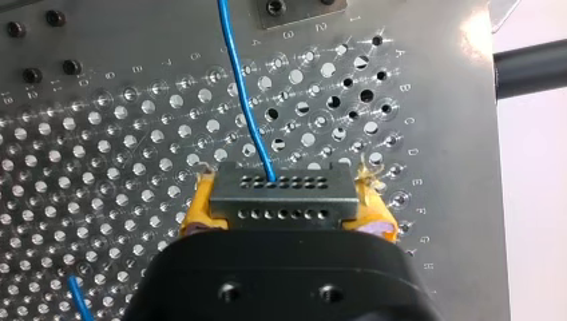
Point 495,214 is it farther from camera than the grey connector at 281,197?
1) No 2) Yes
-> 2) Yes
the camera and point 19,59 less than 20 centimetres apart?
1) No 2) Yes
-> 1) No
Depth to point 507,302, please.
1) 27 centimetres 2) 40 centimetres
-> 1) 27 centimetres
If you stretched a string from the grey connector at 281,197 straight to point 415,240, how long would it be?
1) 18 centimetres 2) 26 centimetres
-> 1) 18 centimetres
